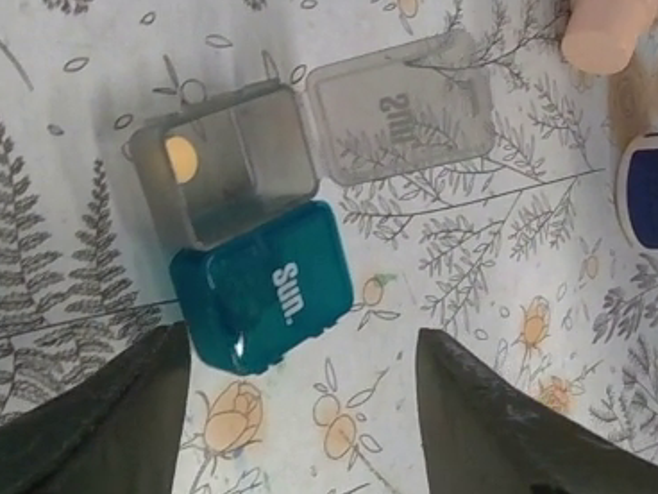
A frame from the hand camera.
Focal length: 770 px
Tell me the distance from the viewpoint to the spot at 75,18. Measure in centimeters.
15.8 cm

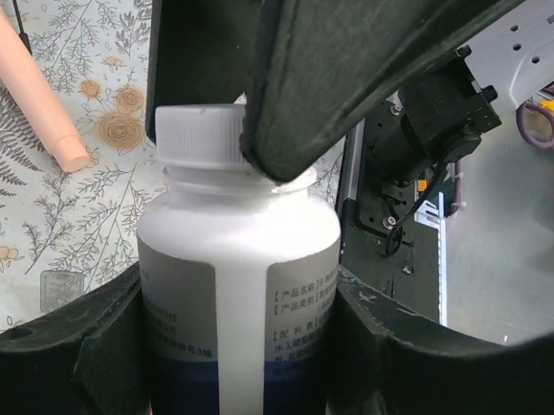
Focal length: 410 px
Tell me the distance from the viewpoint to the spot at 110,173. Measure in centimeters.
36.5 cm

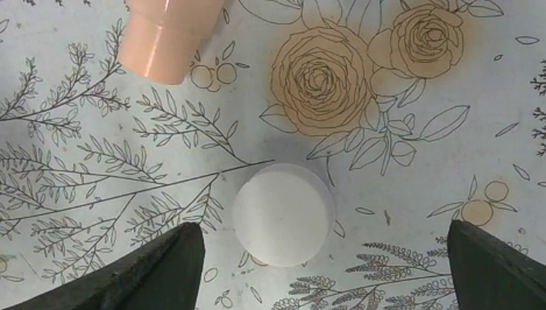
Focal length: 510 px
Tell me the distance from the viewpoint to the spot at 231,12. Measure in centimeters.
19.6 cm

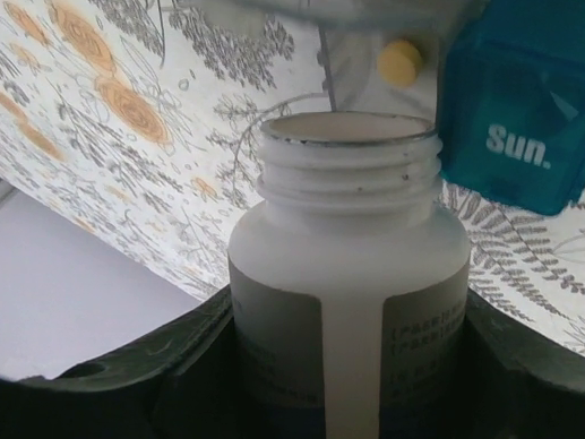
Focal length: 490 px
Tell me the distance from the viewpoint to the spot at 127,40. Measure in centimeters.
18.8 cm

